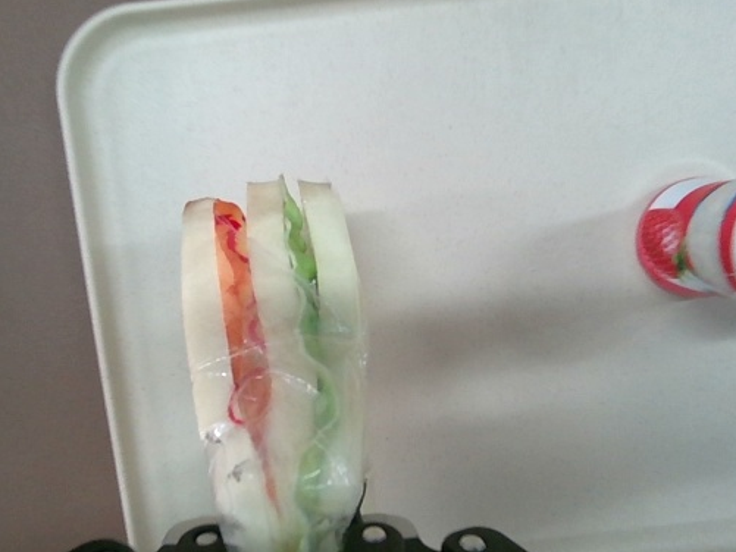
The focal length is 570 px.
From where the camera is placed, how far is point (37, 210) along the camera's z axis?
0.235 metres

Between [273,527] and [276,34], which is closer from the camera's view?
[273,527]

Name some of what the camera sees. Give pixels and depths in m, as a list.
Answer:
- sandwich [276,405]: 0.135 m

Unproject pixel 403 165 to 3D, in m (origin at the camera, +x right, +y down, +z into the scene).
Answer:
(0.014, -0.047, 0.242)

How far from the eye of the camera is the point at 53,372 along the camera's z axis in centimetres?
24.2

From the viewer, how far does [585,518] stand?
26.2cm

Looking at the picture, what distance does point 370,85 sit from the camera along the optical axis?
0.238 meters

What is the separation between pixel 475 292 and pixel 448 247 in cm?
2.3

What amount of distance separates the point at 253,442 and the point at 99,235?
5.66 inches

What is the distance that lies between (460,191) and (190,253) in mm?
130

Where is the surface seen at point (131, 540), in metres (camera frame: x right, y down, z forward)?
(-0.104, 0.116, 0.241)

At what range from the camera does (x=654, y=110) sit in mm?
247

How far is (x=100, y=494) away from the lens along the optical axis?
0.814ft

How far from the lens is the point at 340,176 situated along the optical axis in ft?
0.790

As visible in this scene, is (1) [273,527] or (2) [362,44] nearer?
(1) [273,527]

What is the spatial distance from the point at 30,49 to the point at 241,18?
90 millimetres

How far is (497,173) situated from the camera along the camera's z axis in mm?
245

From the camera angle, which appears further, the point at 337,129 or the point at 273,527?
the point at 337,129
